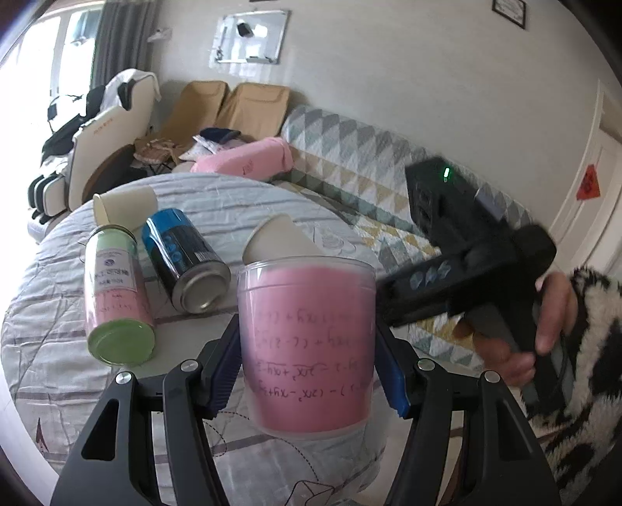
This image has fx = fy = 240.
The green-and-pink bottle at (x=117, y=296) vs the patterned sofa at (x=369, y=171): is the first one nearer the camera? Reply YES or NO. YES.
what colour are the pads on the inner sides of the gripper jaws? Blue
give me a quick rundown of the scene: A gripper is holding a clear cup with pink contents and handwriting on it over a cloth-covered table, with cans and paper cups lying nearby. A hand on the right holds a black device. Behind the table there's a patterned sofa, folding-style tan chairs and a massage-style armchair by a bright window.
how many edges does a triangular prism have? A triangular prism has nine edges.
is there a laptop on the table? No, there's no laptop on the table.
